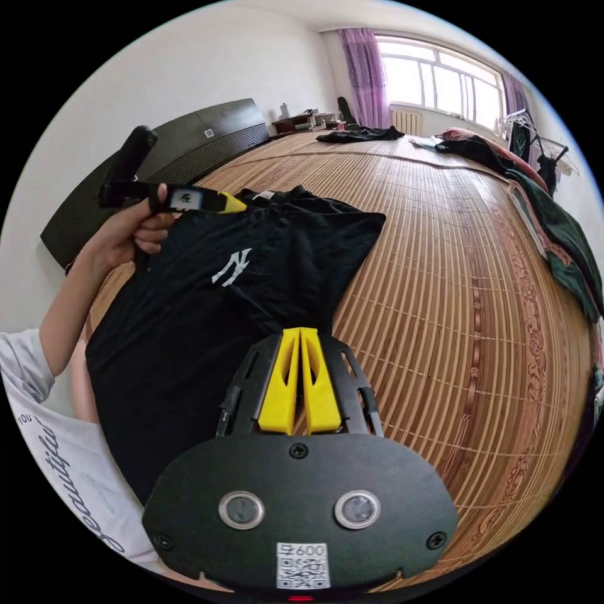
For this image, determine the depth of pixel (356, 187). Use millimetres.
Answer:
It's 466 millimetres away.
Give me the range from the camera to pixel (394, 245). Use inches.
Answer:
It's about 12.7 inches away.
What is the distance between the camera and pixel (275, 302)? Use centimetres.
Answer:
It's 31.1 centimetres away.
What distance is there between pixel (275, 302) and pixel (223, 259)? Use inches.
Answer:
Just about 8.3 inches.
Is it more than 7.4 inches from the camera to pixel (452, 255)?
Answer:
Yep
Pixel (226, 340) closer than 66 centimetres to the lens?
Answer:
Yep
